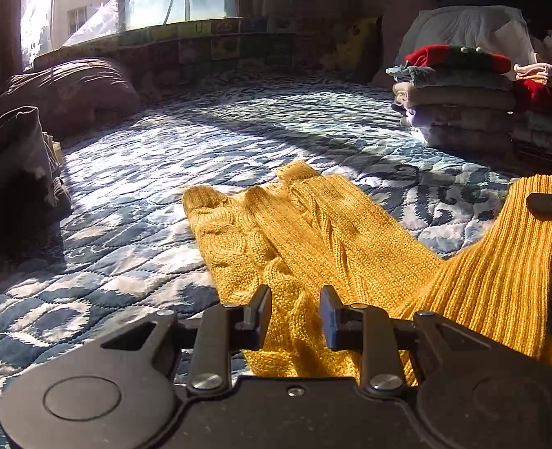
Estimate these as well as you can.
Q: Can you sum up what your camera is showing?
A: A yellow cable-knit garment lies in front of my gripper on a blue-and-white quilted bed, with a stack of folded fabrics and a window further back.
Q: How distant is the point at (506, 85) from the blue-and-white quilted bed at (132, 203)? Roughly is fine.
A: about 669 mm
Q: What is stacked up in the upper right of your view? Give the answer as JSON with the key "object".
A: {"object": "a pile of folded clothes or fabrics"}
Q: which is deeper the blue-and-white quilted bed at (132, 203) or the point at (71, 90)
A: the point at (71, 90)
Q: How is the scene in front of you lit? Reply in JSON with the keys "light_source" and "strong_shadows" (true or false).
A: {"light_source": "sunlight", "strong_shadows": true}
